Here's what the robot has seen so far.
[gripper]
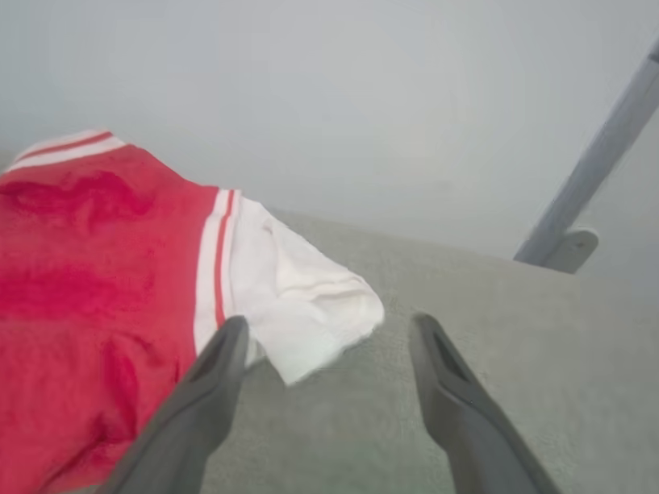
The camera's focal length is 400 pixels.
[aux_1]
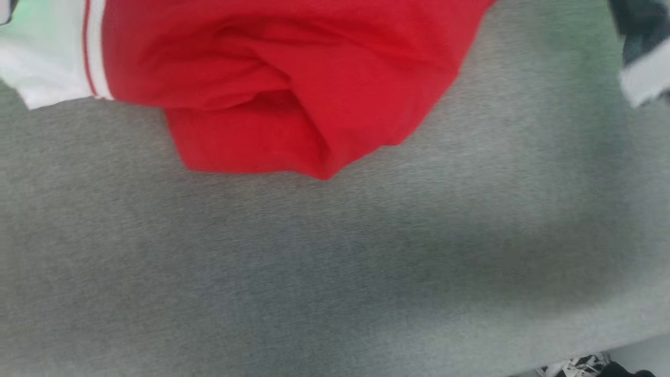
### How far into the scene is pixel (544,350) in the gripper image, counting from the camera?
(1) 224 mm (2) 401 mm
1

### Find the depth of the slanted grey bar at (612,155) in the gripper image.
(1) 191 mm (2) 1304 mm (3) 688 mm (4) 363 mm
4

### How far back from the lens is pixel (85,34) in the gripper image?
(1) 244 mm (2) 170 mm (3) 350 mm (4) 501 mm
3

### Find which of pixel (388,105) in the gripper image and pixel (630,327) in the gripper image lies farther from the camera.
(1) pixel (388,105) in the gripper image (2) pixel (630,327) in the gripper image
1

